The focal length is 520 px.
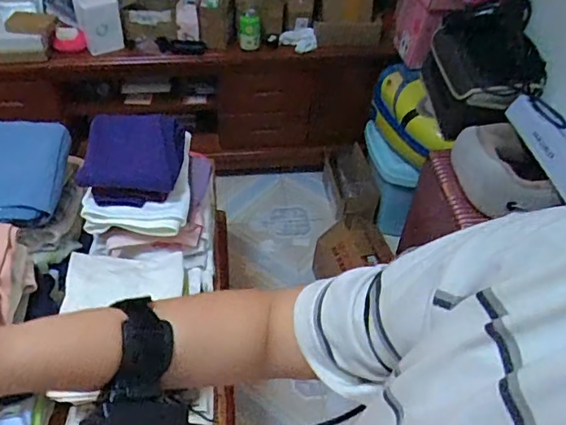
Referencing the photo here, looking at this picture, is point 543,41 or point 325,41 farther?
point 325,41

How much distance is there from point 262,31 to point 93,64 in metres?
0.56

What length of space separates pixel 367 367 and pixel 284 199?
1.70m

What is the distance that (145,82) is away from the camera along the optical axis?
181.1cm

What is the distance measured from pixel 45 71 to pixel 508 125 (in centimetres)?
139.0

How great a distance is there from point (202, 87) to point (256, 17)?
1.097 ft

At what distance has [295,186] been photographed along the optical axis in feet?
6.81

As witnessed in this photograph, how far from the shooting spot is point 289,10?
5.655 ft

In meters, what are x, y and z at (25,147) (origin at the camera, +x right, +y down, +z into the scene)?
(-0.531, -0.134, 1.044)

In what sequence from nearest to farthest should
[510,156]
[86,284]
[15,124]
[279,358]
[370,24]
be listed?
[279,358] < [86,284] < [15,124] < [510,156] < [370,24]

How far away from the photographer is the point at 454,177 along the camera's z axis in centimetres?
132.0

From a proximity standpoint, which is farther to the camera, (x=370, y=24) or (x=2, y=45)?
(x=370, y=24)

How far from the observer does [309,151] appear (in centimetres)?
208.0

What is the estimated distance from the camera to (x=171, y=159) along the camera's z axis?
105.0cm

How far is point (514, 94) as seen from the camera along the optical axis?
52.65 inches

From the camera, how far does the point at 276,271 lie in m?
1.86

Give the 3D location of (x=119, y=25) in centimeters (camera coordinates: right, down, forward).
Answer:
(-52.7, -60.0, 164.4)

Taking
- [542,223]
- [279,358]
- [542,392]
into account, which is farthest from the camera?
[279,358]

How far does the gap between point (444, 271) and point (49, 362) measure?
0.23m

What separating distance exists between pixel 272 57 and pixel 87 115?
707 mm

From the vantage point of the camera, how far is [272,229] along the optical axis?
194.0 centimetres

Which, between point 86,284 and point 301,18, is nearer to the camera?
point 86,284

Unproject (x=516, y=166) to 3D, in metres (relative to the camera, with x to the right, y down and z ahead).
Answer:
(0.545, -0.107, 1.253)
